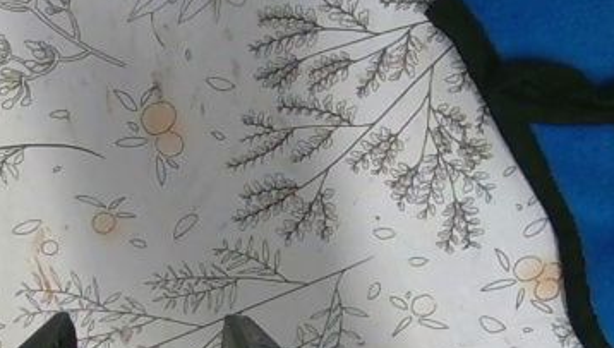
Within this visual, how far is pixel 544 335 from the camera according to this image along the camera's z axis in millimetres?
271

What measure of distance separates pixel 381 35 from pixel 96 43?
9.6 centimetres

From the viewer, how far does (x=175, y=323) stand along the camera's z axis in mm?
262

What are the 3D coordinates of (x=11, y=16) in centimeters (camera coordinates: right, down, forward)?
(-10.3, -5.6, 25.0)

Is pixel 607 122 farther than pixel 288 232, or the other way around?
pixel 288 232

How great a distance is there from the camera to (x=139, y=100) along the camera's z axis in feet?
0.838

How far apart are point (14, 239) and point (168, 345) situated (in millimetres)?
69

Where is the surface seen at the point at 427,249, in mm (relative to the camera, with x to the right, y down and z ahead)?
(40, 26, 266)

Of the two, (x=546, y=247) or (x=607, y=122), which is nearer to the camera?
(x=607, y=122)

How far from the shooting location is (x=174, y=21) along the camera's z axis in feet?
0.834

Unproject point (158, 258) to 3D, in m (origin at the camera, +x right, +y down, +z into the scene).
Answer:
(-0.053, 0.030, 0.260)

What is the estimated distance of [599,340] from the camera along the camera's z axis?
0.869 ft

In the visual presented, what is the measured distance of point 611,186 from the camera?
250 millimetres

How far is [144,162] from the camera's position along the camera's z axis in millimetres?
257

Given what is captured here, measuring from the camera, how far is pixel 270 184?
26.1cm

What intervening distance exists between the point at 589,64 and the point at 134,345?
17.1cm

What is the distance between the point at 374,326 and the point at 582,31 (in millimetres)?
112

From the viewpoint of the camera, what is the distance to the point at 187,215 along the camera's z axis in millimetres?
259

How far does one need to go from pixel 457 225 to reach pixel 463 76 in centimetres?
5.0

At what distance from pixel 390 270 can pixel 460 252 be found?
0.079ft
